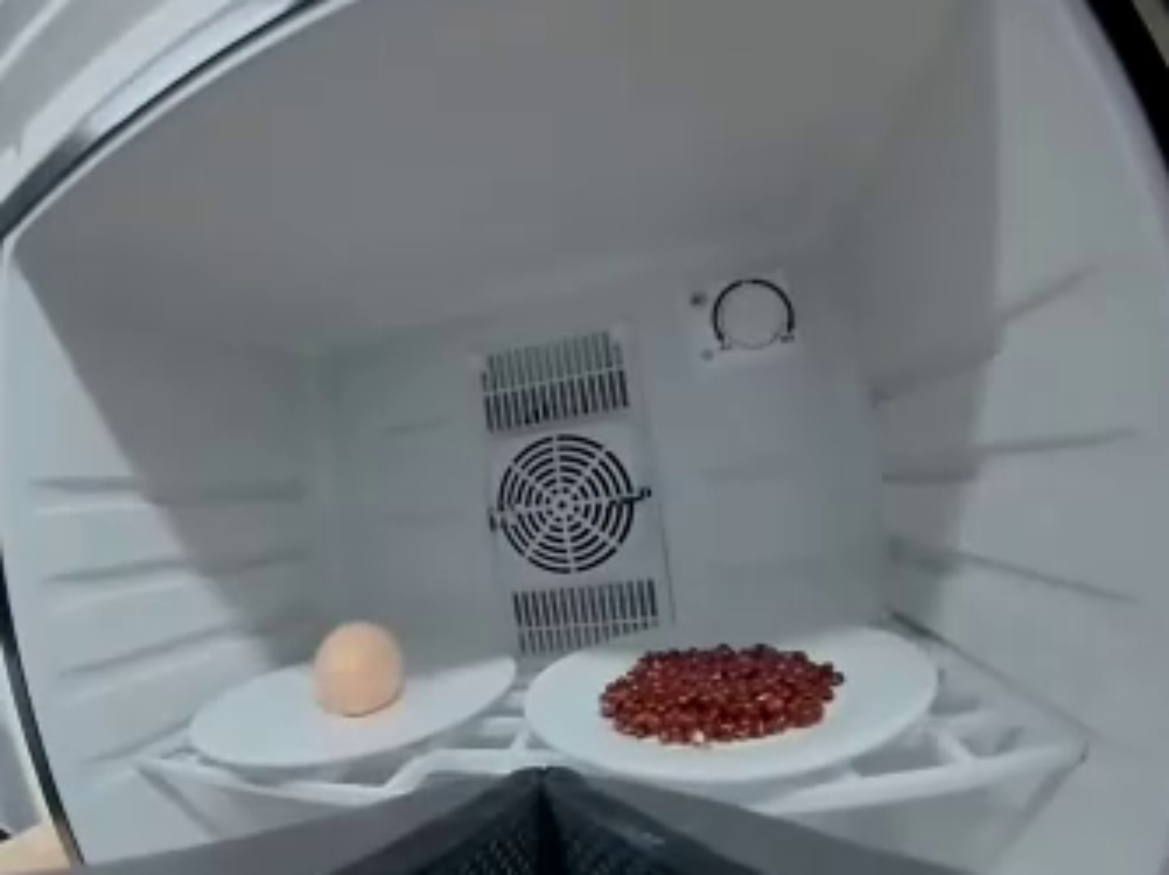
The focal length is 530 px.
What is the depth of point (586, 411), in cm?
30.4
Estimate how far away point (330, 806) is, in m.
0.165
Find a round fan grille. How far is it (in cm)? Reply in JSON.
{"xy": [565, 495], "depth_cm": 30.9}
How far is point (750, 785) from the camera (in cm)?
13.2
